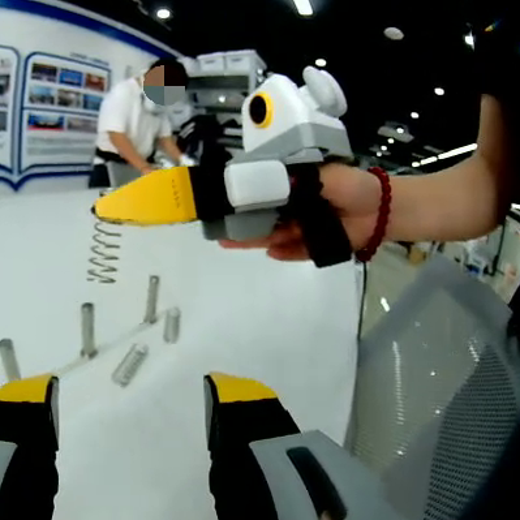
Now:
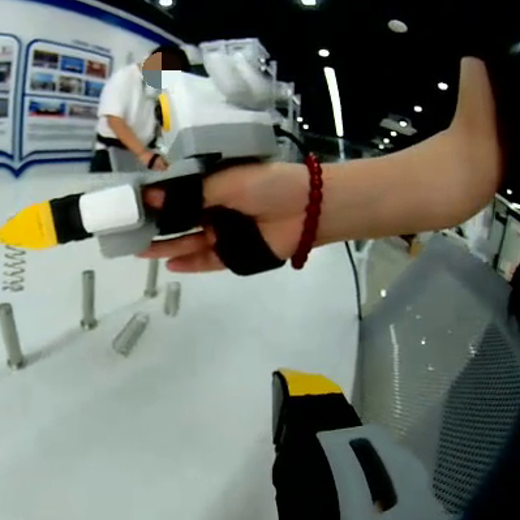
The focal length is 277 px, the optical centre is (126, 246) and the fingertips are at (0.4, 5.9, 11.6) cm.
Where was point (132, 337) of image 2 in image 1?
[132, 368]
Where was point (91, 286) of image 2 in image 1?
[91, 317]
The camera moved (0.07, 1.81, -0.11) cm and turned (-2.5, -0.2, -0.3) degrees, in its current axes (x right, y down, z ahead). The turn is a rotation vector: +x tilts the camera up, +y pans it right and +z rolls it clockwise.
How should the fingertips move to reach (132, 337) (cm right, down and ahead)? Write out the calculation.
In image 1: (132, 368)
Lens distortion: too large to triangulate
Depth by eye ≈ 23.8 cm
Right of the camera ≈ 0.5 cm
Down from the camera ≈ 8.1 cm
From the fingertips = (right, down, depth) - fingertips = (0.5, 8.1, 23.8) - (0.4, 5.9, 11.6) = (0.1, 2.2, 12.2) cm
Between the fingers? no
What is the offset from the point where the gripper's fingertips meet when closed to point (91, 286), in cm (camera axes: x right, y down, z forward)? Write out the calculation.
In image 1: (91, 317)
Lens distortion: too large to triangulate
Depth by eye ≈ 24.1 cm
Right of the camera = (x - centre x) · depth / focal length = (91 - 126) · 24.1 / 277 = -3.0 cm
Down from the camera = (y - centre y) · depth / focal length = (286 - 246) · 24.1 / 277 = 3.5 cm
From the fingertips = (right, down, depth) - fingertips = (-3.0, 3.5, 24.1) - (0.4, 5.9, 11.6) = (-3.4, -2.4, 12.5) cm
Between the fingers? no
